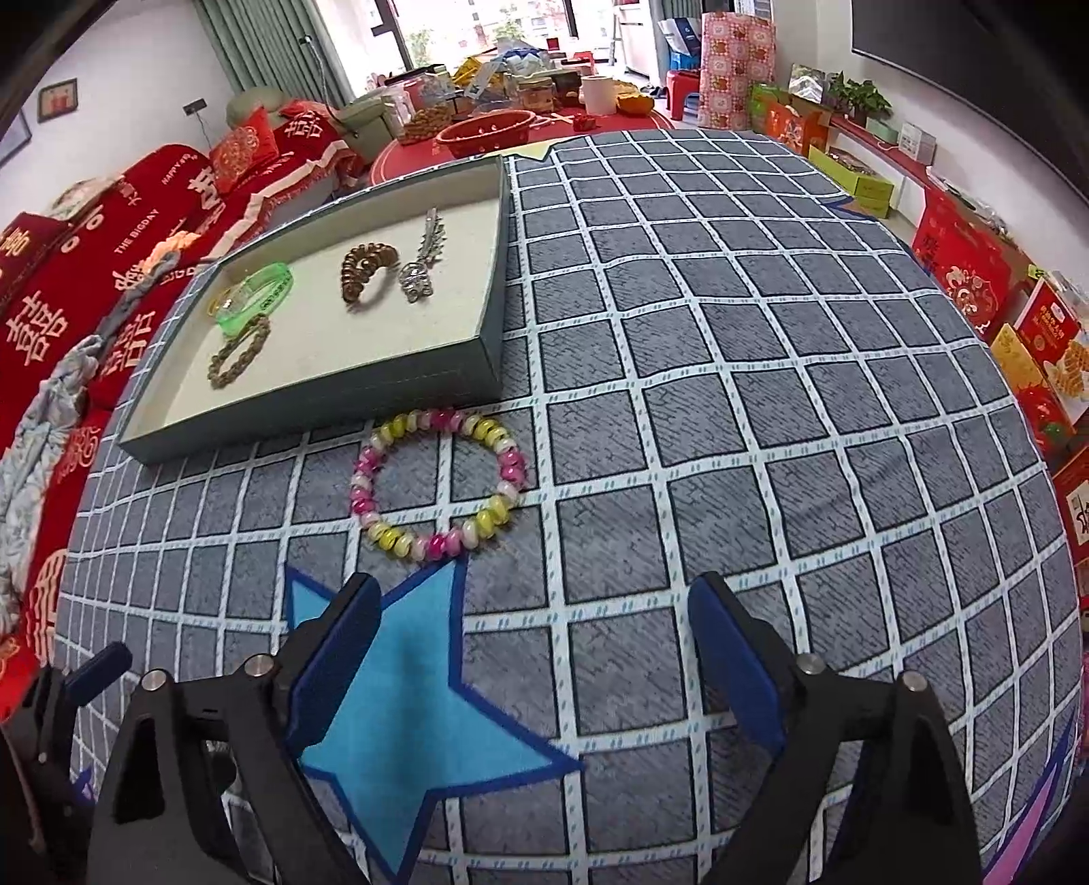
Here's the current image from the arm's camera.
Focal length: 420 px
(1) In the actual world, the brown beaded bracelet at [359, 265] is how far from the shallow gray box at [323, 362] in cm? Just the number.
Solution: 7.8
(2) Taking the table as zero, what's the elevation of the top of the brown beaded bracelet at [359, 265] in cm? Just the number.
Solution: 2.1
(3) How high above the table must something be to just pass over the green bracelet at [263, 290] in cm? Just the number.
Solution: 2.0
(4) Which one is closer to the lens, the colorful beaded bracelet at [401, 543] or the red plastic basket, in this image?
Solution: colorful beaded bracelet
